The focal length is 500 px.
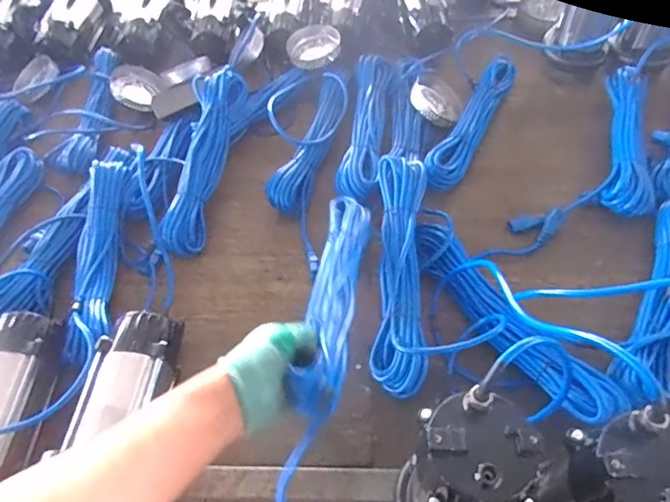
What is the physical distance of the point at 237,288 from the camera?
2.475 ft

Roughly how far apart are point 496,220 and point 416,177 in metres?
0.155

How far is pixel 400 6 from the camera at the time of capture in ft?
3.690

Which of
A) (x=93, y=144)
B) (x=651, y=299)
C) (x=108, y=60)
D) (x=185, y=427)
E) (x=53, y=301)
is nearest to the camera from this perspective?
(x=185, y=427)

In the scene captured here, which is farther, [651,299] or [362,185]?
[362,185]

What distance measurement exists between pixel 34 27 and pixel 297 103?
0.605m

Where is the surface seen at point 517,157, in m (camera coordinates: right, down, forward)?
(0.323, -0.165, 0.888)

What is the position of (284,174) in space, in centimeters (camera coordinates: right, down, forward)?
(-8.3, -12.5, 82.2)

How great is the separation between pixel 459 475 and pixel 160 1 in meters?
1.159

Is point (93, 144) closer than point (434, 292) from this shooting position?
No

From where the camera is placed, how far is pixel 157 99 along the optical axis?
0.980 metres

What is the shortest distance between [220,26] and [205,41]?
0.044 meters

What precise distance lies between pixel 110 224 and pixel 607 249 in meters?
0.772

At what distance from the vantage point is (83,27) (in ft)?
3.638

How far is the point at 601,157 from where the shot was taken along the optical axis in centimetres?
91.4

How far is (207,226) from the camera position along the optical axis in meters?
0.800

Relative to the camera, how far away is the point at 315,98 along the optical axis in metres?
0.967

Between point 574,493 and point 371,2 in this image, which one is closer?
point 574,493

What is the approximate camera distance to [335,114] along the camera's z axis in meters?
0.918

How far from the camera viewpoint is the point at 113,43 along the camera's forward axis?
104.1 centimetres

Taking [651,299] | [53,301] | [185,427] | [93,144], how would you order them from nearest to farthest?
[185,427]
[651,299]
[53,301]
[93,144]

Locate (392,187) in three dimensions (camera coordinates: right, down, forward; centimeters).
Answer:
(8.6, -9.6, 75.4)

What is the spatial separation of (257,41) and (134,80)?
26.1 centimetres
